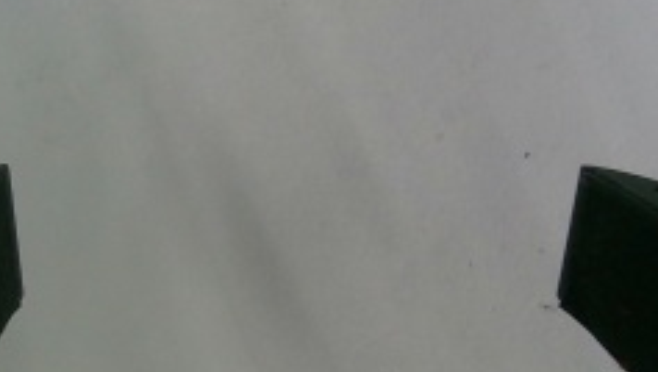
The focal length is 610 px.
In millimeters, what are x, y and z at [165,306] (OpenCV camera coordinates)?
(-48, 36, 174)

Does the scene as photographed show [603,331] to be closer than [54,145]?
Yes

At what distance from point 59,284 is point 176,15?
0.287 feet

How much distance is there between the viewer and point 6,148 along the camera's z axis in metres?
0.17

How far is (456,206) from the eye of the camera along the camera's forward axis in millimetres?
180

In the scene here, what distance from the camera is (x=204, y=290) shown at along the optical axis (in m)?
0.17

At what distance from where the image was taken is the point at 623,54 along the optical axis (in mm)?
182

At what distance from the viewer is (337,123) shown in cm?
17.6

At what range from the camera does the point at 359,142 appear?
0.580 ft

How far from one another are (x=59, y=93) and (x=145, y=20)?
0.111ft

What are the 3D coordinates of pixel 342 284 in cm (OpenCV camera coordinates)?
(0.3, 2.8, 17.8)

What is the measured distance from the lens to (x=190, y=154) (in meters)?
0.17

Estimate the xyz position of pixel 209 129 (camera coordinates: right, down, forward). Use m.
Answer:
(-0.035, -0.017, 0.174)

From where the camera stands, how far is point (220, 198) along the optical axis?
6.87 inches

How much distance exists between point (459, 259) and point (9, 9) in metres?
0.15

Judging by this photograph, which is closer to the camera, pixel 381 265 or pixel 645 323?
pixel 645 323

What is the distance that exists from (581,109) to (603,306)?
97mm

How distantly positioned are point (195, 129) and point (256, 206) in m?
0.03

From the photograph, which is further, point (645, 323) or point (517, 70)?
point (517, 70)

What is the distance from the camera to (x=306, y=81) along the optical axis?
17.5 cm
